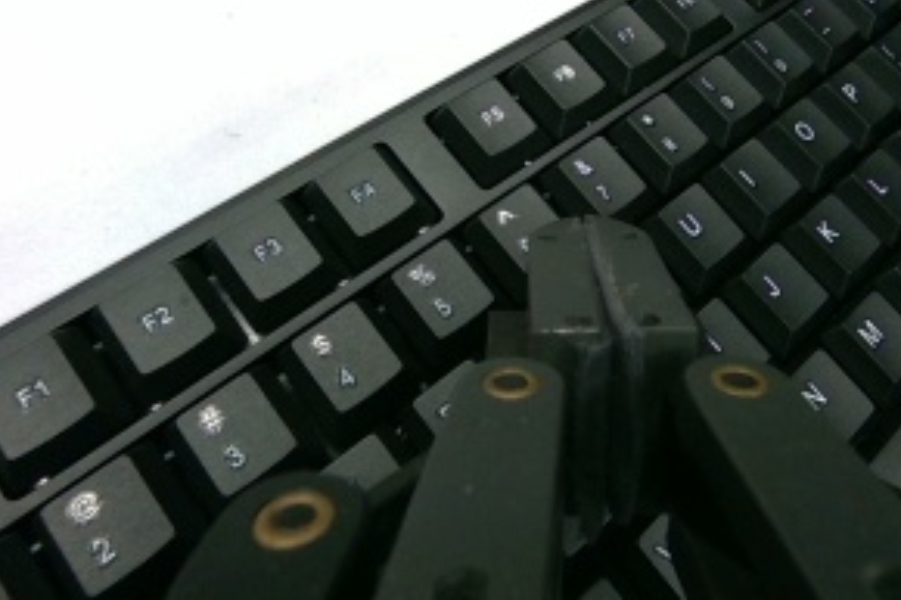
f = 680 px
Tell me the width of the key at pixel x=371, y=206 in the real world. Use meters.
roughly 0.016 metres
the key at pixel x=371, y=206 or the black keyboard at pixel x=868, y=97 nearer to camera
Should be the key.
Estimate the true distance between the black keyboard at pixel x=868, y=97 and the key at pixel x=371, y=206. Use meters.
Close to 0.114 metres.
